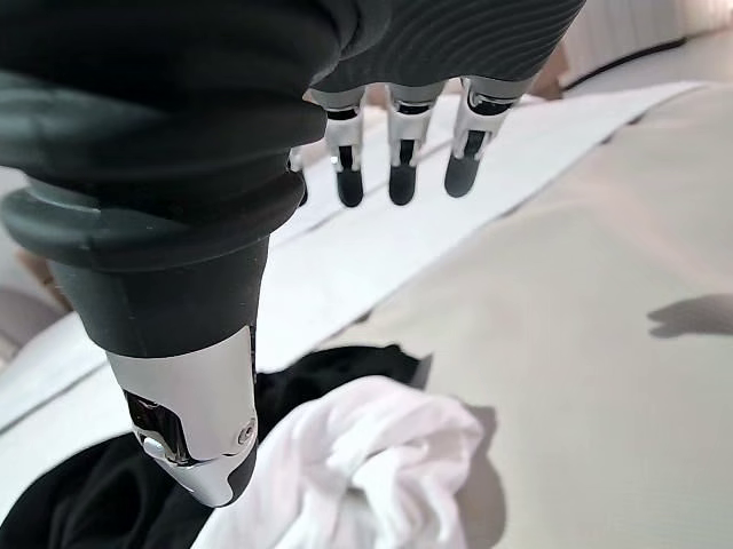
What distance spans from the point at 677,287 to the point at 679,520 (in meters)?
0.156

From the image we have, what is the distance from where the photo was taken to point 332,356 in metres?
0.341

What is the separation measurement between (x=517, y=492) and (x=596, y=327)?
127 millimetres

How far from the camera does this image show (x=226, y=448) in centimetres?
8.2

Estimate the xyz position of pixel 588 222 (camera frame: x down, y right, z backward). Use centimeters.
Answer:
(-6.5, 22.3, -34.4)

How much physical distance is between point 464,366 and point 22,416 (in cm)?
80.9

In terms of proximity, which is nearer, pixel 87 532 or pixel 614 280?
pixel 87 532

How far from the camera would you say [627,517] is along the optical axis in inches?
6.64

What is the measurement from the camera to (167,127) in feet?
0.142

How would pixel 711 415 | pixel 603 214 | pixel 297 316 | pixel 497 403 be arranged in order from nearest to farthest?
pixel 711 415, pixel 497 403, pixel 603 214, pixel 297 316

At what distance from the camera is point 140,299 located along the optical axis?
57 mm

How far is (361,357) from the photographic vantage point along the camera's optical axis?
32.1 centimetres

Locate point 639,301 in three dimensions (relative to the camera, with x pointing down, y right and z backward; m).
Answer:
(0.007, 0.199, -0.252)

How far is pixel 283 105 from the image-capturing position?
2.14 inches

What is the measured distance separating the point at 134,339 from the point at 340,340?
0.325 m

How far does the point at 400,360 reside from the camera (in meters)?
0.304

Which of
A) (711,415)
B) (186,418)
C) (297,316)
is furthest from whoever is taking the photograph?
(297,316)

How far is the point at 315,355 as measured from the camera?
1.165ft

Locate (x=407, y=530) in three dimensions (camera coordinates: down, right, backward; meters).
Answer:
(0.112, 0.026, -0.169)

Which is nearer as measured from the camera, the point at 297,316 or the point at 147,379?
the point at 147,379

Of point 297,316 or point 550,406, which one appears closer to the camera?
point 550,406

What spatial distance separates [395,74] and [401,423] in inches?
6.62

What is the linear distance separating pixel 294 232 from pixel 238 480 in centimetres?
67.9
